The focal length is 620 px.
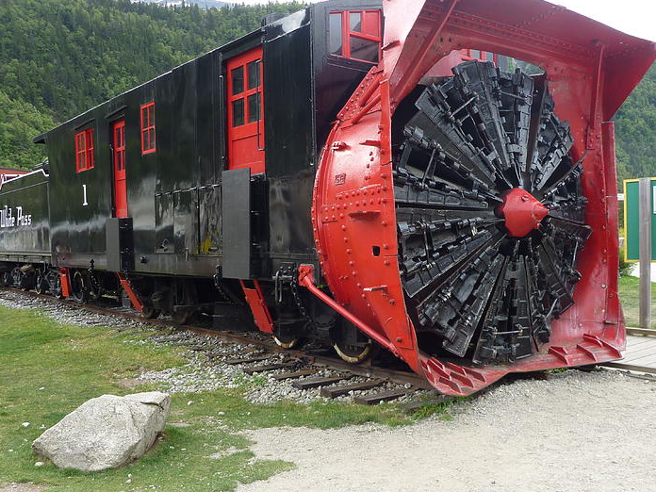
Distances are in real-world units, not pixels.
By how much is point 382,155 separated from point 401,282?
99 centimetres

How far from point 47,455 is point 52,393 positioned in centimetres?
223

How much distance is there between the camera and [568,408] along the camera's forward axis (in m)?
5.12

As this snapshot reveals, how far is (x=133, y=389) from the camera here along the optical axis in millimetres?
6527

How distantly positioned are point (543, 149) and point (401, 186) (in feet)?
6.23

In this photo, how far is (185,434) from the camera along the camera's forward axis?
4.89 m

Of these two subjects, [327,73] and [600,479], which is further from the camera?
[327,73]

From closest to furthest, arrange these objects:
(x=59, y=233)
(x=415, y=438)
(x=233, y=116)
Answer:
(x=415, y=438)
(x=233, y=116)
(x=59, y=233)

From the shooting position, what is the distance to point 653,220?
829 cm

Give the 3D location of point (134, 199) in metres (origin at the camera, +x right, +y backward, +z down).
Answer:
(-3.05, -9.98, -0.73)

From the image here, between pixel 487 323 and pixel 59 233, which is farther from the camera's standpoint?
pixel 59 233

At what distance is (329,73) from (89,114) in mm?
7331

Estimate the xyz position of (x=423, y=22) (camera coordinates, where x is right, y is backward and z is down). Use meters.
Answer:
(0.76, -4.91, -1.77)

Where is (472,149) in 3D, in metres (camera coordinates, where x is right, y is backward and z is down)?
(1.30, -5.54, -0.87)

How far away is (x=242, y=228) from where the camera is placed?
22.3 ft

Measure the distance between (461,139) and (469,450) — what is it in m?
2.67

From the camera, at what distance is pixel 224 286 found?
27.0 feet

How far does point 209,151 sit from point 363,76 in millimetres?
2452

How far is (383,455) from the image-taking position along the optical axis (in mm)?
4239

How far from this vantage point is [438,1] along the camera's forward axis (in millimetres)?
4899

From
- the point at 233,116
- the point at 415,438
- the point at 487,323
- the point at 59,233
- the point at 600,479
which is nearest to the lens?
the point at 600,479

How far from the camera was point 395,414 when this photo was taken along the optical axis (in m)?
5.12

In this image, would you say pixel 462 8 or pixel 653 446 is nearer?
pixel 653 446
